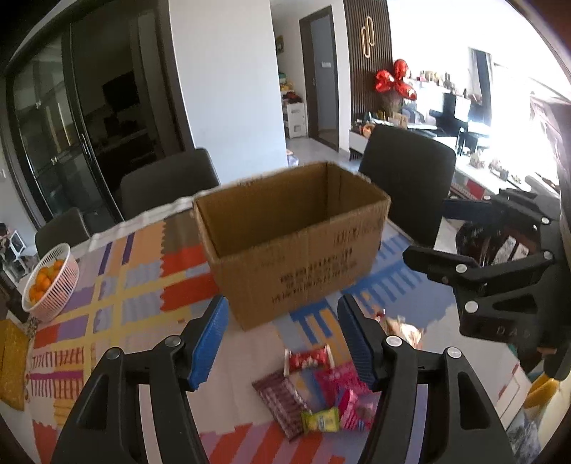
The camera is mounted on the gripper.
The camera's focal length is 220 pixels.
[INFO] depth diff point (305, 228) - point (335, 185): 6 cm
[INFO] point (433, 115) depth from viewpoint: 254 cm
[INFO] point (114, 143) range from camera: 234 cm
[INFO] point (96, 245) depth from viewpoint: 51 cm
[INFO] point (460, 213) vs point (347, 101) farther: point (347, 101)
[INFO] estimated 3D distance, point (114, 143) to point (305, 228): 355 cm
